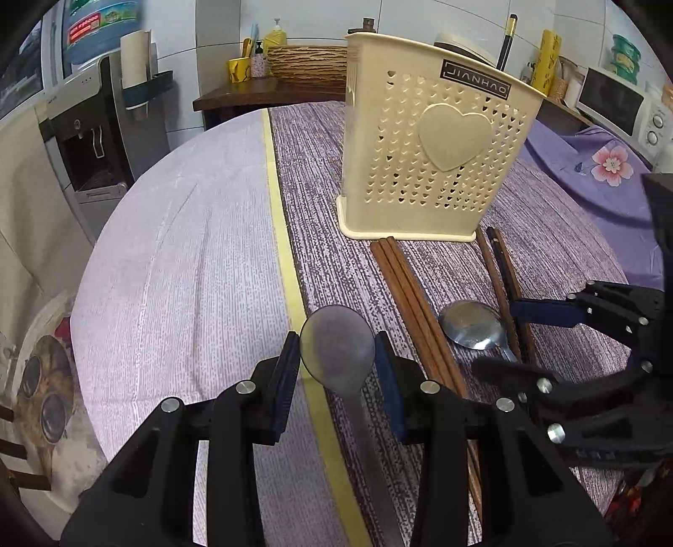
Is the spot at pixel (x=436, y=303) in excess of 400 millimeters from the lens?
Answer:
No
What depth would a depth sensor at the camera report for the spot at pixel (x=469, y=200) (mm)?
Answer:
About 186 millimeters
Tell me the distance from the viewpoint to the spot at pixel (x=512, y=388). Answer in mm.
Answer:
About 96 millimeters
